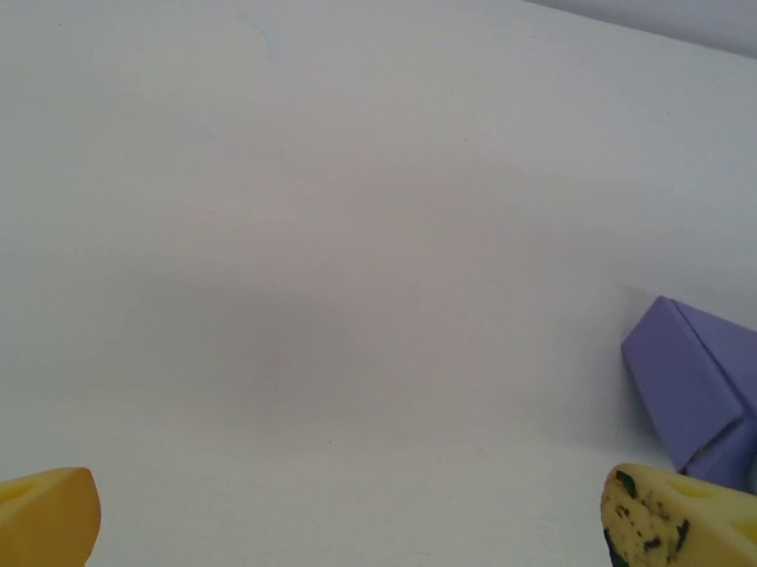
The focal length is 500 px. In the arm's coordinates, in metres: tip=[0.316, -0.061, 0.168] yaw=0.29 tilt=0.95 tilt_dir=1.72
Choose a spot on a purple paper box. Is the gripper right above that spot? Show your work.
Purple paper box: pixel (696, 393)
Where the gripper would land: (285, 535)
Gap right in the picture ≈ 0.184 m
Gap up in the picture ≈ 0.061 m
Picture right, in the arm's axes = (cos(yaw), sin(yaw)) = (cos(0.29), sin(0.29)) = (0.958, 0.286)
Picture up, in the arm's axes = (-sin(yaw), cos(yaw)) = (-0.286, 0.958)
Move = gap right × picture right + gap up × picture up = 0.184 × (0.958, 0.286) + 0.061 × (-0.286, 0.958) = (0.159, 0.111) m
Target = tip + move = (0.316, -0.061) + (0.159, 0.111) = (0.475, 0.050) m
Distance to move = √(0.159² + 0.111²) = 0.194 m
Lined up (within 0.02 m)? 0.194 ≥ 0.02, so no
